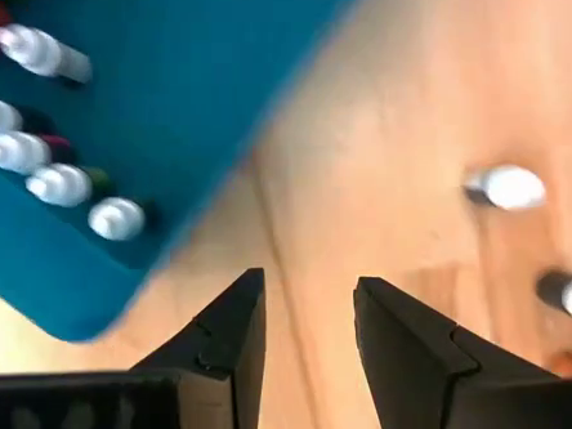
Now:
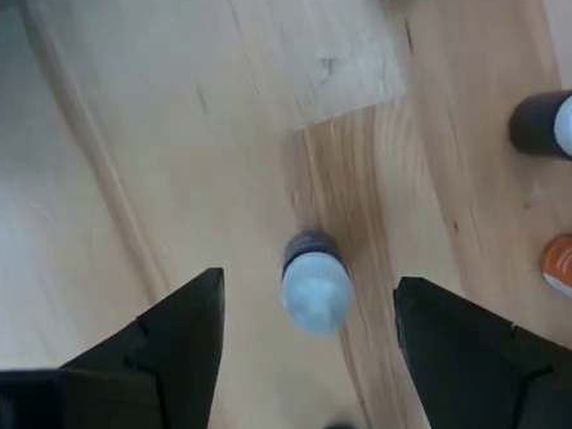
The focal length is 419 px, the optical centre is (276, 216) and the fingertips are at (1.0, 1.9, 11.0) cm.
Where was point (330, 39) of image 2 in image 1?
[438, 223]
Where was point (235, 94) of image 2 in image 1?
[378, 244]
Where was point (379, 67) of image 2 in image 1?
[464, 243]
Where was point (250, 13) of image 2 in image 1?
[395, 201]
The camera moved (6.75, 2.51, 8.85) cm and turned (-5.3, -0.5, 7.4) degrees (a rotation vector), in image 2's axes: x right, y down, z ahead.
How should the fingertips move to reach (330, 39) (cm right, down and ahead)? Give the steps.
In image 1: (438, 223)
Lens distortion: small
Without the rotation = (438, 223) rotated by (5.3, 0.5, -7.4) degrees = (440, 163)
Parallax in y = 163 - 39 = 124 px
Pixels from centre = 163 - 216 = -53 px
Depth = (focal length * move down - pixels from centre * move ahead) / parallax = (419 * 2.51 - (-53) * 8.85) / 124 = (1051.69 - (-469.05)) / 124 = 1520.74 / 124 = 12.3 cm
Right of the camera = (x - centre x) * depth / focal length = (330 - 276) * 12.3 / 419 = 1.6 cm
Down from the camera = (y - centre y) * depth / focal length = (39 - 216) * 12.3 / 419 = -5.2 cm
From the fingertips = (right, down, depth) - fingertips = (1.6, -5.2, 12.3) - (1.0, 1.9, 11.0) = (0.6, -7.1, 1.3) cm
Would closing now pinch that exact spot? no
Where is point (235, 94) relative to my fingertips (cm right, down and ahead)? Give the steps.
In image 1: (378, 244)
Lens distortion: small
Without the rotation = (378, 244) rotated by (5.3, 0.5, -7.4) degrees = (382, 192)
Parallax in x = 382 - 235 = 147 px
Pixels from centre = 382 - 276 = 106 px
Depth = (focal length * move right - pixels from centre * move ahead) / parallax = (419 * 6.75 - 106 * 8.85) / 147 = (2828.25 - 938.1) / 147 = 1890.15 / 147 = 12.9 cm
Right of the camera = (x - centre x) * depth / focal length = (235 - 276) * 12.9 / 419 = -1.3 cm
Down from the camera = (y - centre y) * depth / focal length = (94 - 216) * 12.9 / 419 = -3.8 cm
From the fingertips = (right, down, depth) - fingertips = (-1.3, -3.8, 12.9) - (1.0, 1.9, 11.0) = (-2.3, -5.7, 1.9) cm
Would closing now pinch that exact spot? no
